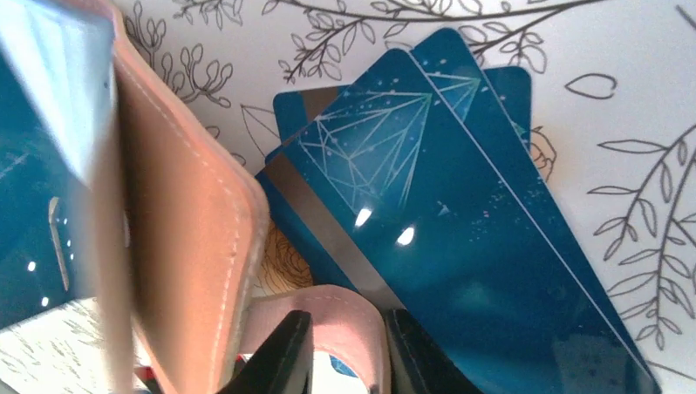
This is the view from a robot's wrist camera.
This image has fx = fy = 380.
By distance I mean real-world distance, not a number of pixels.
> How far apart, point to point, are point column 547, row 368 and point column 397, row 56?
Approx. 7.6 centimeters.
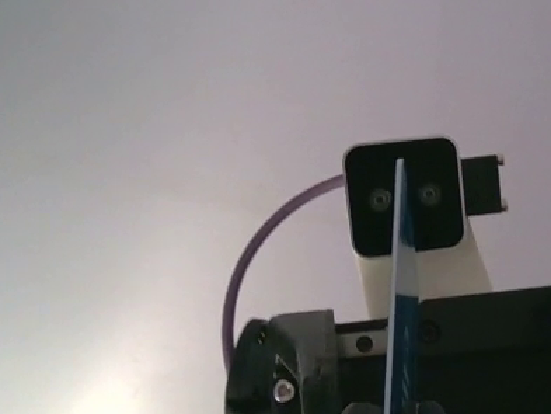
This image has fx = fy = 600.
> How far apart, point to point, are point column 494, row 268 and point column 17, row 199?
Approx. 59.8 centimeters.
